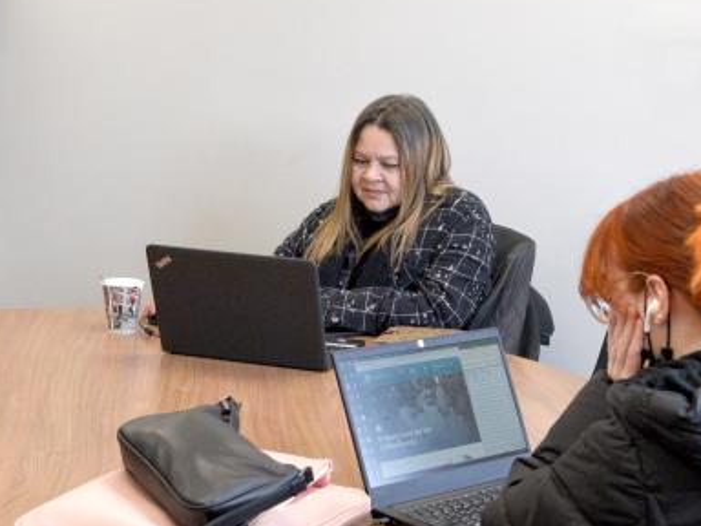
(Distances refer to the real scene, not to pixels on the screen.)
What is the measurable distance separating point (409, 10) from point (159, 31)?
74 cm

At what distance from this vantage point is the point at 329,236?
3.89 m

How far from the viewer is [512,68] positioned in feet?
14.1

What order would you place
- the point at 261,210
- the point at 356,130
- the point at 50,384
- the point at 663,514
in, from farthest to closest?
the point at 261,210, the point at 356,130, the point at 50,384, the point at 663,514

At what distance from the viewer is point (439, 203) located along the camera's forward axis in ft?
12.5

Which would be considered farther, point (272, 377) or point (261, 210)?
point (261, 210)

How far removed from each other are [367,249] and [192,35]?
1.12 m

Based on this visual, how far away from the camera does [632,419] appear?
200 cm

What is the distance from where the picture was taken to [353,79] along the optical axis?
4.48m

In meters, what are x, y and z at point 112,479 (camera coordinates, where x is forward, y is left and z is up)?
(2.19, 0.31, -0.28)

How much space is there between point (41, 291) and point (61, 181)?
33cm

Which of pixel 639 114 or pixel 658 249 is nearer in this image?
pixel 658 249

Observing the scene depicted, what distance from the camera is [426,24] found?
14.4ft

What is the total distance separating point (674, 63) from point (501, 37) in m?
0.43

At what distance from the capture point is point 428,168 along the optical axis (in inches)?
151

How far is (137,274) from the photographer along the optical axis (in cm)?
482

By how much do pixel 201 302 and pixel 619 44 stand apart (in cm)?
147

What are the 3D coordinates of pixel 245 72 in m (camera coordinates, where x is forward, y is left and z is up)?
(4.62, 0.28, 0.51)

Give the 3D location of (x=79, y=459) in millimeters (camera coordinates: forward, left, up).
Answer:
(2512, 399, -289)

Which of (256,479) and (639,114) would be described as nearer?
(256,479)

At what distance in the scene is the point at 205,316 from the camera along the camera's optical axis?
3.18 meters

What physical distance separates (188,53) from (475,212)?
1231 millimetres

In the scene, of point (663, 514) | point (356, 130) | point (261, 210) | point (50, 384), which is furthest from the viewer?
point (261, 210)
